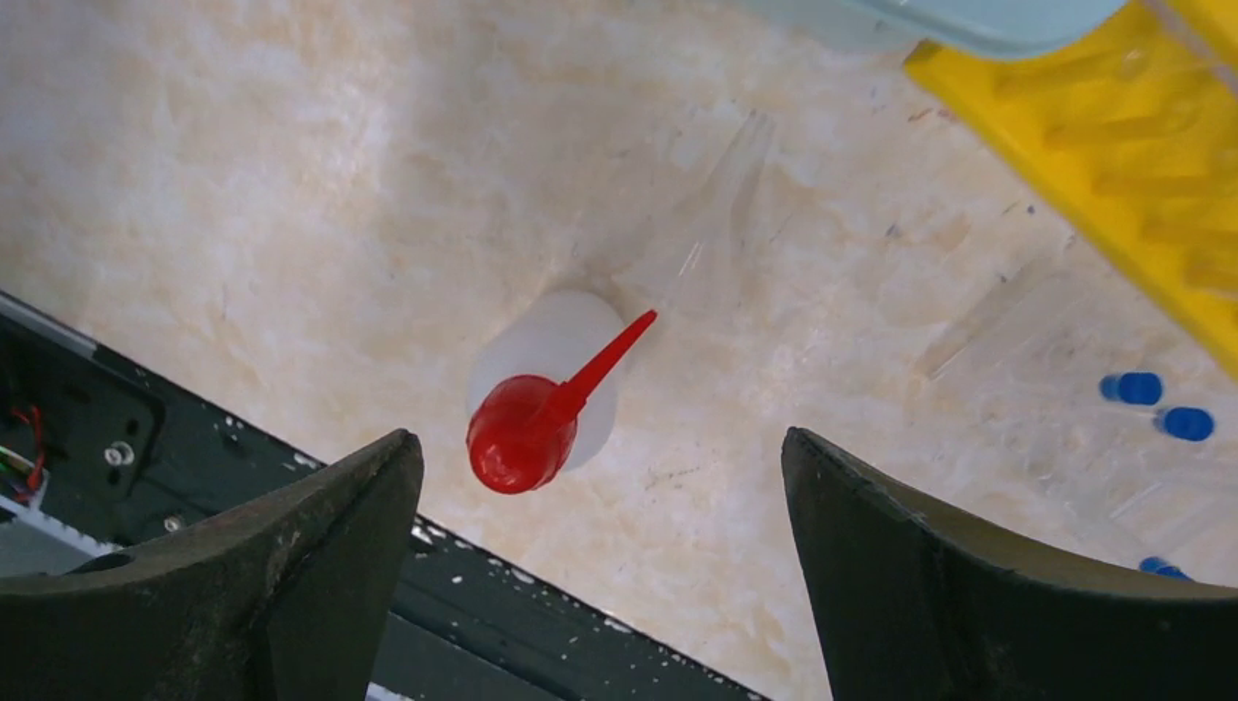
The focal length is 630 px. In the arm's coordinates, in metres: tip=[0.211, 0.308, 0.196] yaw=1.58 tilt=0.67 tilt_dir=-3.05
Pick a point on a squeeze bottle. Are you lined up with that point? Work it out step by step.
Squeeze bottle: at (543, 383)
Spot straight below the gripper: (633, 324)
Error right in the image ≈ -0.024 m
Error up in the image ≈ -0.001 m
Image right, in the arm's axes = (cos(yaw), sin(yaw)) = (cos(1.58), sin(1.58)) = (-0.009, 1.000)
Image up, in the arm's axes = (-sin(yaw), cos(yaw)) = (-1.000, -0.009)
Move = error right × image right + error up × image up = -0.024 × (-0.009, 1.000) + (-0.001) × (-1.000, -0.009) = (0.001, -0.024) m
New position = tip + move = (0.211, 0.308) + (0.001, -0.024) = (0.212, 0.284) m
Length of the move = √(0.001² + (-0.024)²) = 0.024 m
Lined up (within 0.02 m)? 0.024 ≥ 0.02, so no
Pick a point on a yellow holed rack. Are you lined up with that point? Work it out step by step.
Yellow holed rack: at (1107, 116)
Spot straight below the gripper: (633, 324)
Error right in the image ≈ 0.209 m
Error up in the image ≈ 0.099 m
Image right, in the arm's axes = (cos(yaw), sin(yaw)) = (cos(1.58), sin(1.58)) = (-0.009, 1.000)
Image up, in the arm's axes = (-sin(yaw), cos(yaw)) = (-1.000, -0.009)
Move = error right × image right + error up × image up = 0.209 × (-0.009, 1.000) + 0.099 × (-1.000, -0.009) = (-0.101, 0.208) m
New position = tip + move = (0.211, 0.308) + (-0.101, 0.208) = (0.110, 0.516) m
Length of the move = √((-0.101)² + 0.208²) = 0.231 m
Lined up (within 0.02 m)? 0.231 ≥ 0.02, so no
